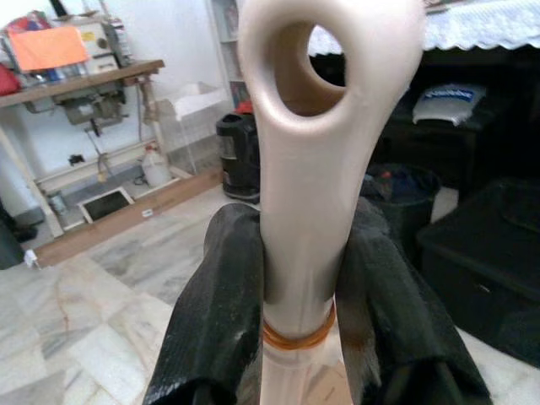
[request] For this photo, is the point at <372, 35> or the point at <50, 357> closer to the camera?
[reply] the point at <372, 35>
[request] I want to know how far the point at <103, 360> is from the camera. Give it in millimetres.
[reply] 1065 mm
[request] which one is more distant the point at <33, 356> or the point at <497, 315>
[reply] the point at <33, 356>
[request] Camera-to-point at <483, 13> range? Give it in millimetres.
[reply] 939 mm
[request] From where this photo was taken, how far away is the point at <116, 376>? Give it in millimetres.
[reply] 1009 mm
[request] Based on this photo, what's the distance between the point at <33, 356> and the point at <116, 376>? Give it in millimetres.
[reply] 351 mm
